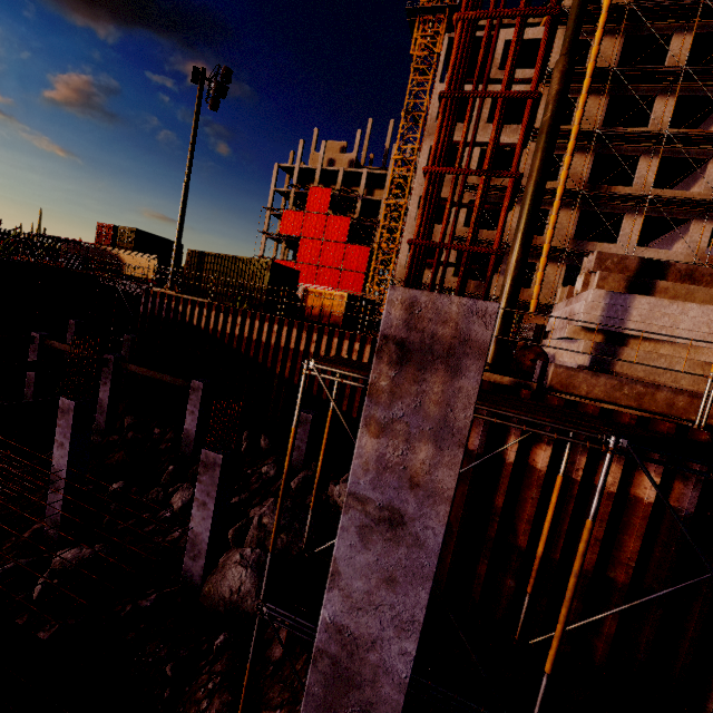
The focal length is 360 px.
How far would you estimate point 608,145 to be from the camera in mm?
25266

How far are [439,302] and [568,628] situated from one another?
6.73 metres

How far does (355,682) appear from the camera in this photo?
218 centimetres

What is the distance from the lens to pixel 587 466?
5707 mm

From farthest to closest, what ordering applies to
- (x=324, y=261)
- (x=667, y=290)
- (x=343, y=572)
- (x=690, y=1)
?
(x=324, y=261) > (x=690, y=1) > (x=667, y=290) > (x=343, y=572)

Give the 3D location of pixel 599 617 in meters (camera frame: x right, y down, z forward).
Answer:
(3.83, 4.11, 5.61)

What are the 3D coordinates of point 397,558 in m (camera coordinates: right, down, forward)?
(0.24, 1.18, 2.07)

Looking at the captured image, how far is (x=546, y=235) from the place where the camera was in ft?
88.2

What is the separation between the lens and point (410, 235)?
30.0m

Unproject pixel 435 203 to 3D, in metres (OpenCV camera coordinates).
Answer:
(0.50, -0.98, 2.29)

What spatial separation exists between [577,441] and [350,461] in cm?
1221

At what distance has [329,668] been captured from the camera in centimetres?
223

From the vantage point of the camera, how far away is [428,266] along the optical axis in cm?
3744

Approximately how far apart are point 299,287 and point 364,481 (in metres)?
30.1

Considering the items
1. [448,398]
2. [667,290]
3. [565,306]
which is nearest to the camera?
[448,398]

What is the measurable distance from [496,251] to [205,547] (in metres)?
9.67

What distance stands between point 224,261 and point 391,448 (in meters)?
19.0

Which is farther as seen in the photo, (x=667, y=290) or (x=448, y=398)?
(x=667, y=290)

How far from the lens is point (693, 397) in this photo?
249 inches

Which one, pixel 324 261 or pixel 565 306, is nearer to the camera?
pixel 565 306

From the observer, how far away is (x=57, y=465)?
1022cm

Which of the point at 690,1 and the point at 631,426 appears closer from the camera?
the point at 631,426

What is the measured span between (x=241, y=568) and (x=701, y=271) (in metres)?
13.1
